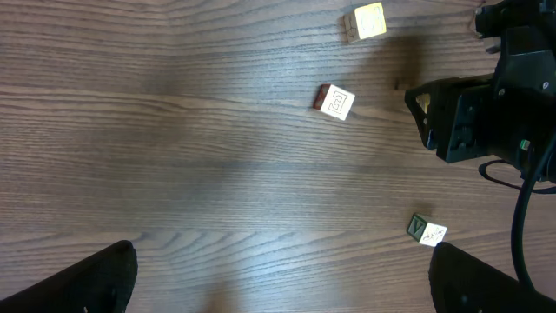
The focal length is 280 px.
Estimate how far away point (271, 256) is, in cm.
36.8
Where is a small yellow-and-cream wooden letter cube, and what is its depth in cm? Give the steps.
Pixel: (366, 23)
Edge pixels: (345, 27), (383, 17)
Apparent size = sqrt((383 - 345)**2 + (27 - 17)**2) = 39 px
True size ~ 3.9 cm
Depth = focal length * true size / apparent size = 280 * 3.9 / 39 = 28.0 cm
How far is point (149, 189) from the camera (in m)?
0.324
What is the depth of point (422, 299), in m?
0.422
